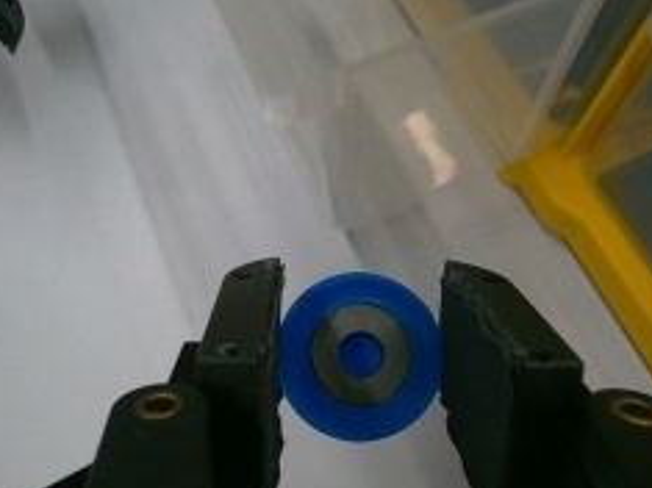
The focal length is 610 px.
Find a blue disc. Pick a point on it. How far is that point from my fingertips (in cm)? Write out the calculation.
Where the fingertips would meet: at (349, 298), depth ≈ 11.2 cm
Blue disc: at (362, 339), depth ≈ 8.6 cm
Ahead = object depth - fingertip depth = 8.6 - 11.2 = -2.6 cm
Right of the fingertips ≈ 0.0 cm
Down from the fingertips ≈ 0.4 cm
Straight-line distance = √(ahead² + right² + down²) = √((-2.6)² + 0.0² + 0.4²) = 2.6 cm
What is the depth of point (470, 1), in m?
0.210
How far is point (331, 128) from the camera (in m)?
0.142
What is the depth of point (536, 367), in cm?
6.8
